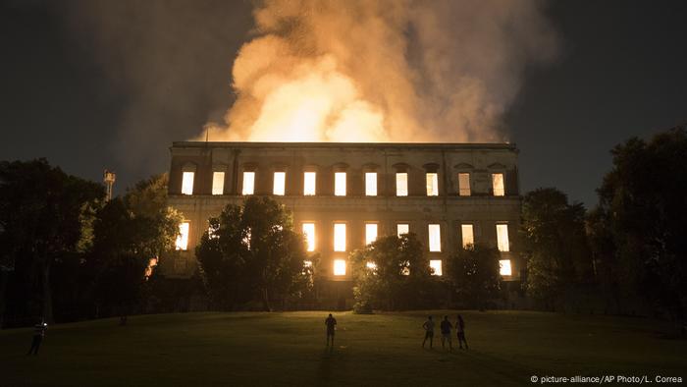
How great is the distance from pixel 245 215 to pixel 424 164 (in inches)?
955

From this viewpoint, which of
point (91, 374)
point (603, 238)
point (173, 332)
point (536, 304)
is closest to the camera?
point (91, 374)

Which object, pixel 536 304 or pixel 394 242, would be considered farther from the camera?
pixel 536 304

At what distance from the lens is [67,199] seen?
118ft

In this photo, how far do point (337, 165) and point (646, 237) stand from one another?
109 ft

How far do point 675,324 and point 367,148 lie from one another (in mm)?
34139

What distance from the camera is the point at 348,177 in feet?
185

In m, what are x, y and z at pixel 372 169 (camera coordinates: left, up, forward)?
(-3.25, 2.70, 56.72)

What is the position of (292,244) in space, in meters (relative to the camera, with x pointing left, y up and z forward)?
(4.10, -4.10, 41.03)

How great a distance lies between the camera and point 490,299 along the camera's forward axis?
4472cm

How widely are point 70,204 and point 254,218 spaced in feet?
43.1

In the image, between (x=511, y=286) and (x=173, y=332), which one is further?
(x=511, y=286)

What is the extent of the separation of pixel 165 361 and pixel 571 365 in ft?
45.5

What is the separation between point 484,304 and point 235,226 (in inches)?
863

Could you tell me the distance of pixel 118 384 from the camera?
13.3 metres

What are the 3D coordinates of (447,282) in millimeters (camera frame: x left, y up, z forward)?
(-9859, -8457, 48156)

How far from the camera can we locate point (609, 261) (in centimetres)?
3734

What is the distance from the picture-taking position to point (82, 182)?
37156 mm

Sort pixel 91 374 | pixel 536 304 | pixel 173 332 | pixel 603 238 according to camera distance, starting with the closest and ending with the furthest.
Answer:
pixel 91 374 → pixel 173 332 → pixel 603 238 → pixel 536 304

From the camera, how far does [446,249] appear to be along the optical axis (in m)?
53.7

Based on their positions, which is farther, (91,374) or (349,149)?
(349,149)

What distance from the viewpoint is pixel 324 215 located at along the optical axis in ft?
179

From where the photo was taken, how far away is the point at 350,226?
54281 mm
